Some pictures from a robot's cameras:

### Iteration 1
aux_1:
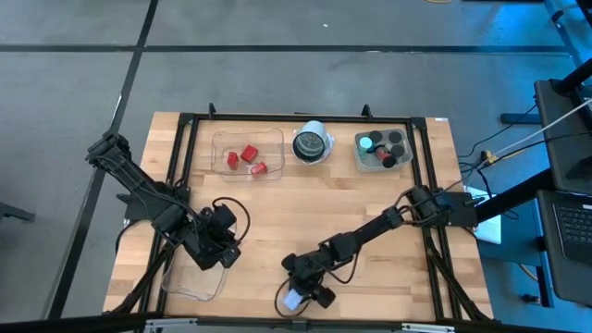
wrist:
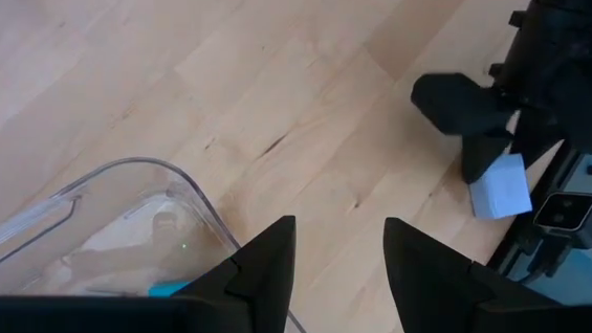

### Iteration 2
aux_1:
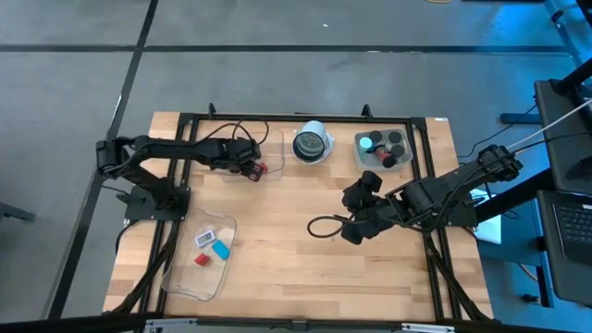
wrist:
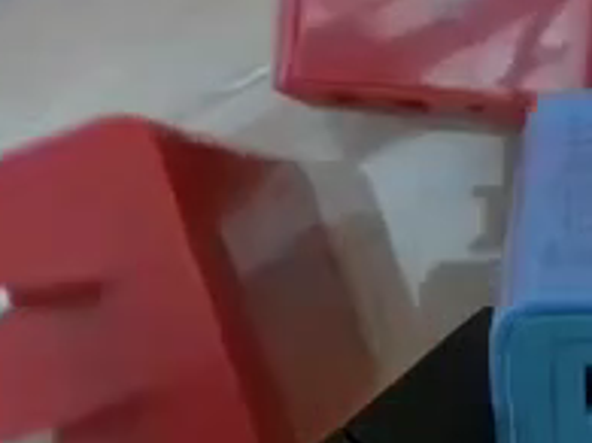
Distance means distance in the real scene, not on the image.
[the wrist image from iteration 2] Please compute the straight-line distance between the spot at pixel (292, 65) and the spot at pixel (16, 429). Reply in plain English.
Roughly 57mm.
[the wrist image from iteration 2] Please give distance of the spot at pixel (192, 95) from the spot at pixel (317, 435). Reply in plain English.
Somewhere around 69mm.
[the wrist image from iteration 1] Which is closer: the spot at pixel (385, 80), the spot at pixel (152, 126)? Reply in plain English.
The spot at pixel (152, 126) is nearer.
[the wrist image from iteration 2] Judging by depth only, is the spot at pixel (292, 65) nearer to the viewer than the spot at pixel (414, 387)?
no
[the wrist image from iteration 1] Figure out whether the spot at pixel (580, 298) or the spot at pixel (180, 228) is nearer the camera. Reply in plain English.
Should be the spot at pixel (180, 228).
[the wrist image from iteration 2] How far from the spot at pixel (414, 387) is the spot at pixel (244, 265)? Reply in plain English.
I get 43mm.
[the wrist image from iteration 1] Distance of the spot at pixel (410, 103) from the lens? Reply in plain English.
I'd say 318mm.
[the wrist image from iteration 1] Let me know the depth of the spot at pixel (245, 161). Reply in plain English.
It's about 273mm away.
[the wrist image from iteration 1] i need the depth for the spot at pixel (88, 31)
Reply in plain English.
Estimated at 253mm.
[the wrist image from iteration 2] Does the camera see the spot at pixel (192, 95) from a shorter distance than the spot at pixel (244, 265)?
no
